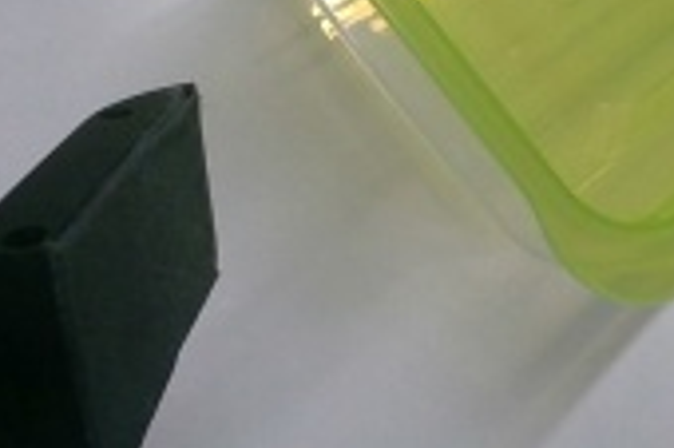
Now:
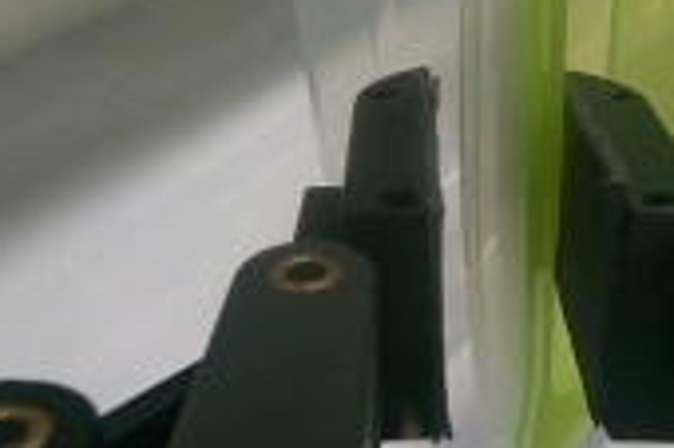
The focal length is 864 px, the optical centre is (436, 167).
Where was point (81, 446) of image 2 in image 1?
on the gripper
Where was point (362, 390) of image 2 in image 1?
on the gripper
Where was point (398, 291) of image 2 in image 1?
on the gripper
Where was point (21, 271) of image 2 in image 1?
out of view
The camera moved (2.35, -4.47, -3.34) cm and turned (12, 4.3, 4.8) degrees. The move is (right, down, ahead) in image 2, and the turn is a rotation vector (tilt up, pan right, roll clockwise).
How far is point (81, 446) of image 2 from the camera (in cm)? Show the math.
Same point in image 1: it moves with the camera, so can't triangulate
Estimated depth ~ 5.8 cm
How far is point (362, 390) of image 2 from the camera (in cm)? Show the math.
Same point in image 1: it moves with the camera, so can't triangulate
Estimated depth ~ 6.2 cm
